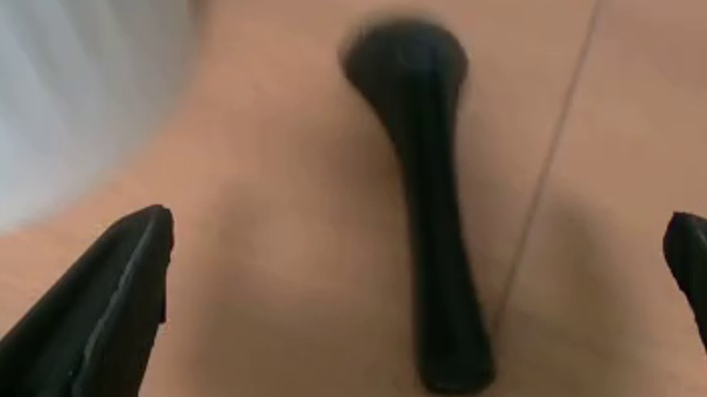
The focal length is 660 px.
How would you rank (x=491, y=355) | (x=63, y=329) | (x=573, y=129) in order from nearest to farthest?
(x=63, y=329), (x=491, y=355), (x=573, y=129)

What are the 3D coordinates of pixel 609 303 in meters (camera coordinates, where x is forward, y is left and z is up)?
(0.209, -0.084, -0.035)

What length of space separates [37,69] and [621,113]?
0.697ft

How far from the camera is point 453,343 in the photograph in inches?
7.24

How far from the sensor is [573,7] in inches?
12.03

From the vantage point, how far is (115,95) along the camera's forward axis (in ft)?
0.661

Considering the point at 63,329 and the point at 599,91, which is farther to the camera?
the point at 599,91

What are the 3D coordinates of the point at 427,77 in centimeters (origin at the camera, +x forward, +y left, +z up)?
(22.8, -2.6, 4.2)

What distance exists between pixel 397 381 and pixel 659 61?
19.6 centimetres

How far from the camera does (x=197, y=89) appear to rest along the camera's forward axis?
24.6cm

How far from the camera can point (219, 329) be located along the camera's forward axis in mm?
195

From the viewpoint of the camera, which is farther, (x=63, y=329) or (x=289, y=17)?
(x=289, y=17)

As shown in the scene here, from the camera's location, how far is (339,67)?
257mm

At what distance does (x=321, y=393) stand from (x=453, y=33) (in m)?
0.167

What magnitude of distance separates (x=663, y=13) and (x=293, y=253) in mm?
222

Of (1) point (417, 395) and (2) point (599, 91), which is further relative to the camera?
(2) point (599, 91)

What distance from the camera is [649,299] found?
0.211 metres

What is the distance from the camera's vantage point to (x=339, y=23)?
269 mm

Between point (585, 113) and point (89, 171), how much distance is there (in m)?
0.188

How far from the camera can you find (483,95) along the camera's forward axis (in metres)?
0.264

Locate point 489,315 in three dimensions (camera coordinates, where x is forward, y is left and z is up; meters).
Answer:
(0.203, -0.043, -0.037)

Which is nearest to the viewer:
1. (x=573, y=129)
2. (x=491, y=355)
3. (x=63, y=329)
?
(x=63, y=329)

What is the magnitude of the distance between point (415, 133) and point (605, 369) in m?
0.096
